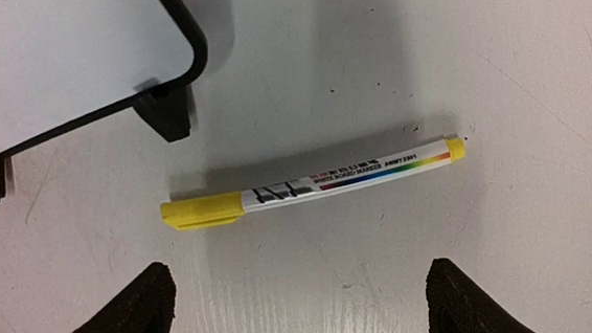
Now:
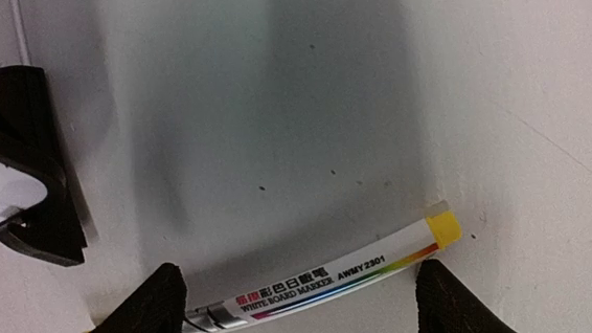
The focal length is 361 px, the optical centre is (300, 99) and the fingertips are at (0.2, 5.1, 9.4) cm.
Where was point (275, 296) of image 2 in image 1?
[340, 174]
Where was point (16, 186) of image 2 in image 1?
[169, 57]
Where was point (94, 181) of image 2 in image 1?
[206, 85]
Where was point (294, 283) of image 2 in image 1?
[354, 166]
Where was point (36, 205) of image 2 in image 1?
[171, 81]
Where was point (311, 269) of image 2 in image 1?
[366, 160]
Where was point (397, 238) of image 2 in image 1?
[425, 145]
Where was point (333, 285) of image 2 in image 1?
[381, 169]
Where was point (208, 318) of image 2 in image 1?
[286, 189]
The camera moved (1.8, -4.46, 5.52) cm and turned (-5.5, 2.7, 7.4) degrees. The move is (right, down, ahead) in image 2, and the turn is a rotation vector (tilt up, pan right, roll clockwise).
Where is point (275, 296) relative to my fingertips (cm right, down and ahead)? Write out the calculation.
In image 1: (340, 174)
Lens distortion: too large to triangulate
Estimated depth ≈ 9.9 cm
Right of the camera ≈ -0.8 cm
Down from the camera ≈ 6.1 cm
From the fingertips = (right, down, depth) − fingertips = (-0.8, 6.1, 9.9) − (0.2, 5.1, 9.4) = (-1.0, 1.0, 0.5) cm
Would closing now pinch that exact spot? maybe
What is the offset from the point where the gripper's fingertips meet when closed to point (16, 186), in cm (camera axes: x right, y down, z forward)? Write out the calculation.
In image 1: (169, 57)
Lens distortion: too large to triangulate
Estimated depth ≈ 7.6 cm
Right of the camera ≈ -7.9 cm
Down from the camera ≈ 2.4 cm
From the fingertips = (right, down, depth) − fingertips = (-7.9, 2.4, 7.6) − (0.2, 5.1, 9.4) = (-8.1, -2.7, -1.8) cm
Would closing now pinch that exact spot? no
